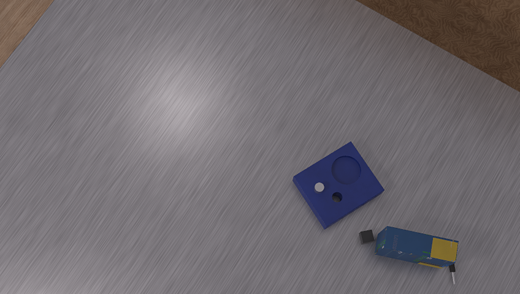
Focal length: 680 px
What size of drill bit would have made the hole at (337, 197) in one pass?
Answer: 1.5 cm
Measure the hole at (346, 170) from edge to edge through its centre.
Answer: 4.5 cm
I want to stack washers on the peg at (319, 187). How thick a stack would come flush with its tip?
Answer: 1.4 cm
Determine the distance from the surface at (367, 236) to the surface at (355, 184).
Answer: 7.9 cm
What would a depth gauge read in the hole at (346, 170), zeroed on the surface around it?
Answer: 0.8 cm
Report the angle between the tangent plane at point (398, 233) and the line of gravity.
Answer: 90°
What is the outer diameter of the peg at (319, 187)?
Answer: 1.4 cm
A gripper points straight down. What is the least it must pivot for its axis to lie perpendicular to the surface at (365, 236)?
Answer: 1°
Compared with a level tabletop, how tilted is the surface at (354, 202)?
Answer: 0°
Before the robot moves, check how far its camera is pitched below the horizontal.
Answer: 74°
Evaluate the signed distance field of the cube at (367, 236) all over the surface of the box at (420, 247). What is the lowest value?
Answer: 0.5 cm
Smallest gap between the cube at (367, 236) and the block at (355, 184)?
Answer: 3.2 cm
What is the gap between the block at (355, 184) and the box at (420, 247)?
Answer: 4.8 cm
